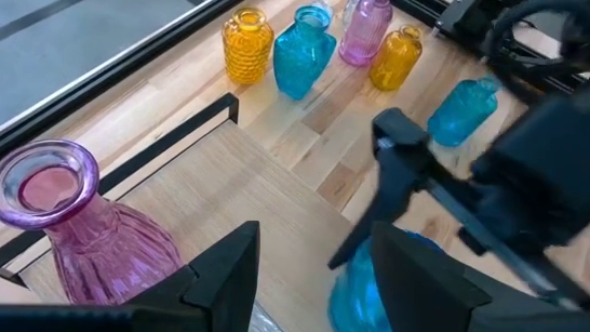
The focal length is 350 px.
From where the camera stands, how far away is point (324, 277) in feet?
0.860

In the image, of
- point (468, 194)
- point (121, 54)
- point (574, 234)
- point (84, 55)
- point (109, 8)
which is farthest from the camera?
point (109, 8)

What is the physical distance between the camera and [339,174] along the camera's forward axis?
48.7 centimetres

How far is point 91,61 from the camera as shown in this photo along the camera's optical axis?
1.600m

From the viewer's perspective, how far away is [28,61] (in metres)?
1.535

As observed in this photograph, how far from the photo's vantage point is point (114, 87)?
1.618 feet

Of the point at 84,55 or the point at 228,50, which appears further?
the point at 84,55

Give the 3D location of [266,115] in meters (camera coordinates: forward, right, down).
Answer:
(0.518, -0.042, -0.075)

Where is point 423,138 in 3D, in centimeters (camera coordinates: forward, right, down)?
(20.9, 7.6, -1.6)

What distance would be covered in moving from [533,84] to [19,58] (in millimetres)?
1914

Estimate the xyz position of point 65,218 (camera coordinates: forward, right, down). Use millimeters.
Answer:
(119, -80, 18)

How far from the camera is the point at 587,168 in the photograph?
0.143 metres

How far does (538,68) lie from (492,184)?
59.6cm

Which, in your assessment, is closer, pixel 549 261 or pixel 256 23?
pixel 549 261

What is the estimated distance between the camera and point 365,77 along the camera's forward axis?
0.597 meters

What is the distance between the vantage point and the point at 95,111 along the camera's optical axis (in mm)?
467

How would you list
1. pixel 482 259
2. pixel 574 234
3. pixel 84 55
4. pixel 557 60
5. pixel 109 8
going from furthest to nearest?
pixel 109 8 → pixel 84 55 → pixel 557 60 → pixel 482 259 → pixel 574 234

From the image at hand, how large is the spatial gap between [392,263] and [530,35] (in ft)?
2.850

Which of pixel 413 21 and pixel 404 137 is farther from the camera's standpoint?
pixel 413 21

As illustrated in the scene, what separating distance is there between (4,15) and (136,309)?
2.232 metres

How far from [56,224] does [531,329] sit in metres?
0.135

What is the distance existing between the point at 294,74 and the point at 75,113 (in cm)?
30.0

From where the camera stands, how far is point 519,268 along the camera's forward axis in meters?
0.191
